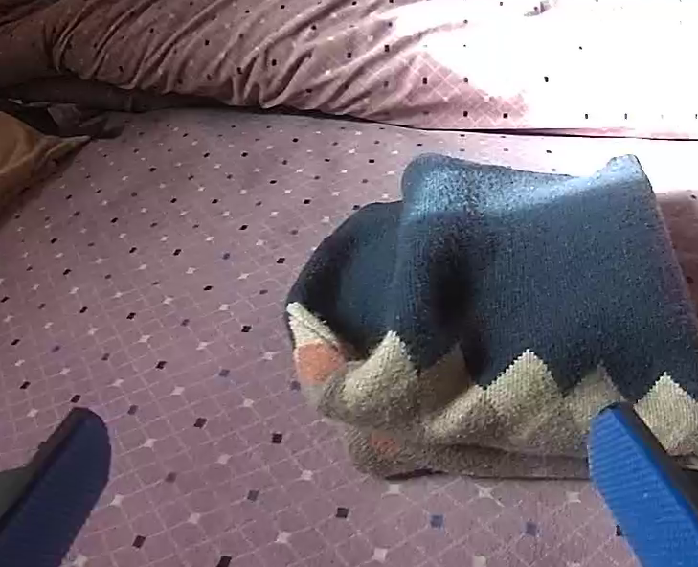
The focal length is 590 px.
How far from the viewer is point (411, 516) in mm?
313

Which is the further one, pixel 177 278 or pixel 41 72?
pixel 41 72

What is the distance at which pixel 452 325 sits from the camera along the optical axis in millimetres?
316

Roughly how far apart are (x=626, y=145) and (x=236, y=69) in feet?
1.723

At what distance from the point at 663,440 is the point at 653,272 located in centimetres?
11.9

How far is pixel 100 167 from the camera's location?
0.722 metres

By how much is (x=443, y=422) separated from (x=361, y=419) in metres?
0.041

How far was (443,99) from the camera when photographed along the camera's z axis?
0.716 m

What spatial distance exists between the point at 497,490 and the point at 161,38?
73.3cm

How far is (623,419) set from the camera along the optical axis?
0.102m

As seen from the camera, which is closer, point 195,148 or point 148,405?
point 148,405

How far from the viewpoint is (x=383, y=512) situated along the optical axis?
1.037 ft

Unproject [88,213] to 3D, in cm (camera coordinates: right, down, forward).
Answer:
(-29.8, -7.7, 62.6)

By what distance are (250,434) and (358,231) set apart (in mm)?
192

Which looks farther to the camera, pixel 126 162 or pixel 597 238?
pixel 126 162

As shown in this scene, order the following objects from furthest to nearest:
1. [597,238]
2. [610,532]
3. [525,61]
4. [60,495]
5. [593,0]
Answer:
[593,0] → [525,61] → [597,238] → [610,532] → [60,495]

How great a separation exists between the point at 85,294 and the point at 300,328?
26.0 cm

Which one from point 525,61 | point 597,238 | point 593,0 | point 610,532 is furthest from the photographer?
point 593,0

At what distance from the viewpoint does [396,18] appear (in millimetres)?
726

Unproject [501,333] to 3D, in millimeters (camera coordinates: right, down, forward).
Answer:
(85, 29, 321)

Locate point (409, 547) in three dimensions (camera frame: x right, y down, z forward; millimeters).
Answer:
(32, 143, 296)

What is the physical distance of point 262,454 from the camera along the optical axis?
35.7 cm

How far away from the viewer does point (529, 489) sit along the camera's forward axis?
0.322m
